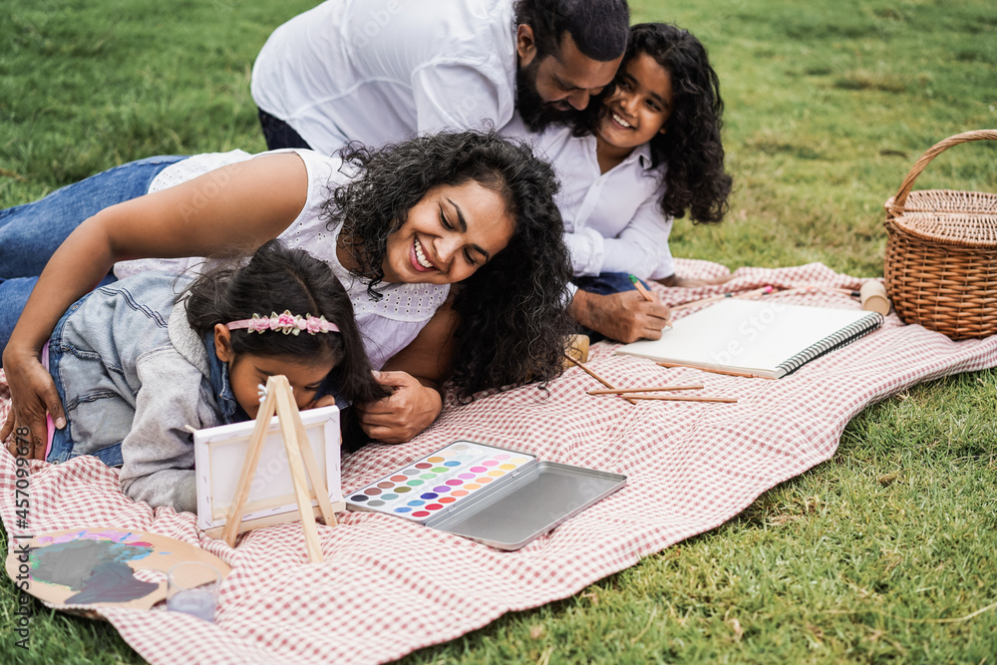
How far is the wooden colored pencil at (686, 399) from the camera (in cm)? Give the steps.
Edge pixels: (623, 397), (737, 400)
Actual span across the view: about 36.3 cm
Span in the image = sqrt((737 - 623)^2 + (400 - 397)^2) = 114 px
Focal length: about 900 px
Distance from the camera = focal length * actual span / span in the image = 900 * 36.3 / 114 = 286.6 cm
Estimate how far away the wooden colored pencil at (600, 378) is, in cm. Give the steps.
Edge pixels: (565, 354), (636, 404)
Actual span across the view: about 29.1 cm
Span in the image = sqrt((636 - 565)^2 + (404 - 354)^2) = 87 px
Distance from the camera = focal length * actual span / span in the image = 900 * 29.1 / 87 = 301.0 cm
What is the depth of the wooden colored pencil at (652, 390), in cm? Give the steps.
Edge pixels: (586, 393), (703, 386)
Actual span across the view: about 37.9 cm
Span in the image = sqrt((703 - 586)^2 + (393 - 386)^2) = 117 px
Distance from the camera = focal length * actual span / span in the image = 900 * 37.9 / 117 = 291.5 cm
